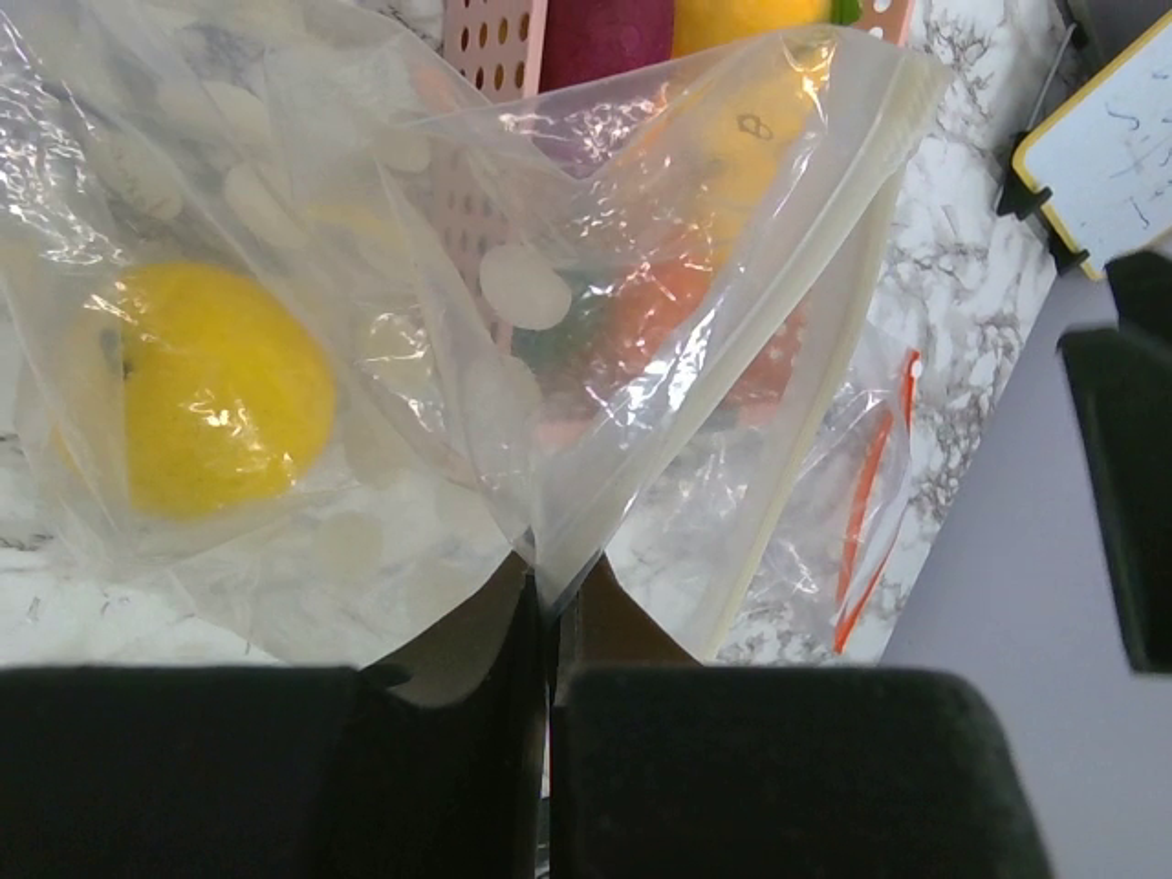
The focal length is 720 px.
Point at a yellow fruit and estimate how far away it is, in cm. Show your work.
Location: (226, 379)
Endpoints: (115, 283), (279, 492)
Size in pixels = √((279 − 115)² + (492 − 283)²) = 266 px
Actual size ≈ 8.4 cm
Distance = focal length × actual size ÷ size in pixels = 720 × 8.4 ÷ 266 = 22.7 cm
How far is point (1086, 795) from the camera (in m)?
0.699
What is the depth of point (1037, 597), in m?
0.754
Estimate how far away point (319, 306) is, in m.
0.291
